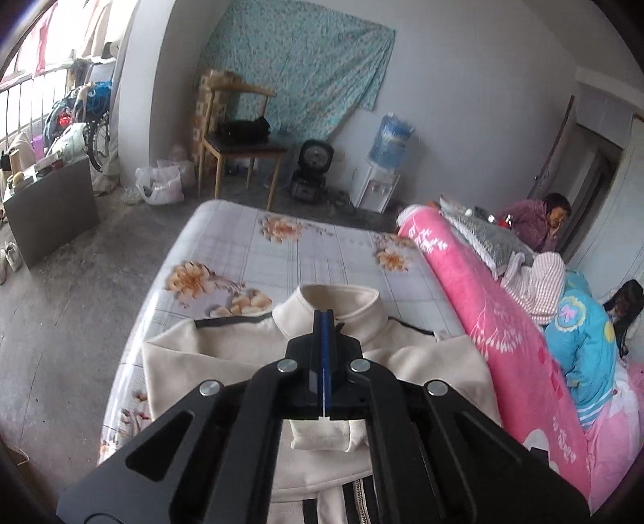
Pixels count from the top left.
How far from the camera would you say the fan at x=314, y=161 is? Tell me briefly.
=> Close to 1.690 m.
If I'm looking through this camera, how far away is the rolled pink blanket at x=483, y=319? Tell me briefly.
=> It's 0.468 m away.
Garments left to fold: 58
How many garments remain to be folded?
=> 58 garments
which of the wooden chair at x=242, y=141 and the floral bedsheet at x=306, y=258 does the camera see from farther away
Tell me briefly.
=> The wooden chair is further away.
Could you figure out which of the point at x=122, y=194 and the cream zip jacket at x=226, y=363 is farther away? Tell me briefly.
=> Looks like the point at x=122, y=194.
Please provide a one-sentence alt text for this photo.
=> A black gripper is positioned above a cream garment on a bed, with a person visible in the background.
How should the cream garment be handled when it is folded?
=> Gently, smoothing out any wrinkles
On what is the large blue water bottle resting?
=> On a white dispenser
